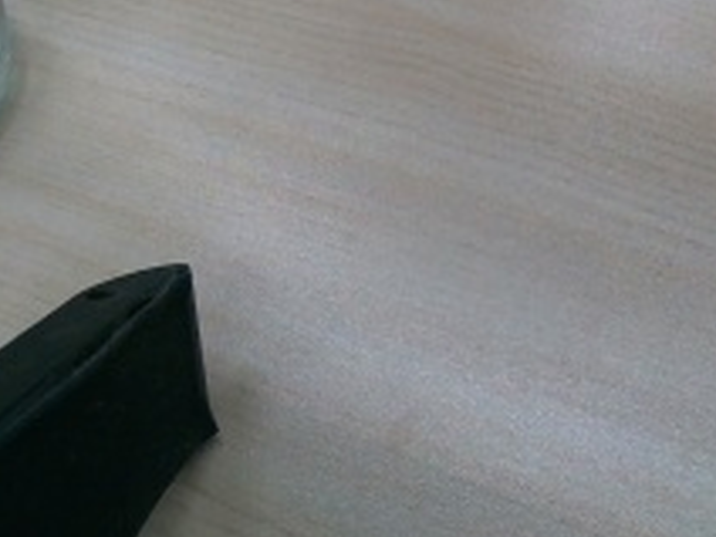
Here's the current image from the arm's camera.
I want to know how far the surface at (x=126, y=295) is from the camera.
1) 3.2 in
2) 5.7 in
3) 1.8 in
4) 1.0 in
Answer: 1)
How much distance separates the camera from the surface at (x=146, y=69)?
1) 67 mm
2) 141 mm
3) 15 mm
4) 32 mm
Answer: 2)
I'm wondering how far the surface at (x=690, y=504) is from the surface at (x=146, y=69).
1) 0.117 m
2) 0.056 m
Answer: 1)
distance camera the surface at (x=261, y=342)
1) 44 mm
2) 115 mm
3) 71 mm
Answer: 2)
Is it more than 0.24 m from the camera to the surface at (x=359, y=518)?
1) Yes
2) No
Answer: 2)
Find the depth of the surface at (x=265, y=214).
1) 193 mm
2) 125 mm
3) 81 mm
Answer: 2)
